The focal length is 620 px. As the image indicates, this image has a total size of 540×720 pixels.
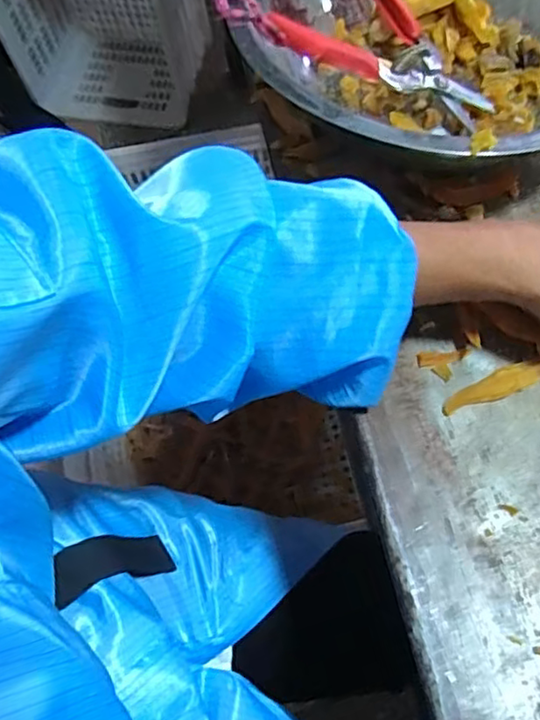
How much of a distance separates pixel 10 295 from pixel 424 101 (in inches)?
13.63

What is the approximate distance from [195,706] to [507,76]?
1.586ft

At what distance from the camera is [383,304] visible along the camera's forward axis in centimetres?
29.6

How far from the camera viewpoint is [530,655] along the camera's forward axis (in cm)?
28.7

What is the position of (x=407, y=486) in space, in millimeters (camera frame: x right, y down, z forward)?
(76, 70, 329)

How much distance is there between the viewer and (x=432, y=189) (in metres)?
0.419

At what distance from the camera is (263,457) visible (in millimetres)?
1095

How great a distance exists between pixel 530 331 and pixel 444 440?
9.1 centimetres

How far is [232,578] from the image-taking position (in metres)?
0.494

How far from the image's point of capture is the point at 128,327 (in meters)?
0.281

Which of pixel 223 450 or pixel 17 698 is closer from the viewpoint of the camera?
pixel 17 698

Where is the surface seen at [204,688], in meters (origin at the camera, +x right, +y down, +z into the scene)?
(-0.045, 0.238, 0.446)

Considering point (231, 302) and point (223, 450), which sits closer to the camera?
point (231, 302)

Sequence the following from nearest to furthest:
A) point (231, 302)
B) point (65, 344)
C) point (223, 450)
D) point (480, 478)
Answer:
point (65, 344) < point (231, 302) < point (480, 478) < point (223, 450)

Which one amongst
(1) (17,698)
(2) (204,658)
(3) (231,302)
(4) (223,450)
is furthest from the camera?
(4) (223,450)

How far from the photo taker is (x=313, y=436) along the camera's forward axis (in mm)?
1120

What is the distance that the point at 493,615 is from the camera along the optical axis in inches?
11.66

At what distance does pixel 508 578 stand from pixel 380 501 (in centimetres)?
7.7

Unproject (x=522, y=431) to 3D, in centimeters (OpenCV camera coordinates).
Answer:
(14.8, 4.2, 34.3)

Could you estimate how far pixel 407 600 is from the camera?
0.303m

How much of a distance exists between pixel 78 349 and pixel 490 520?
0.731 ft

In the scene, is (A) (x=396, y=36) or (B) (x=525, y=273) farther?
(A) (x=396, y=36)

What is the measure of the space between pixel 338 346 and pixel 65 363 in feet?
0.402
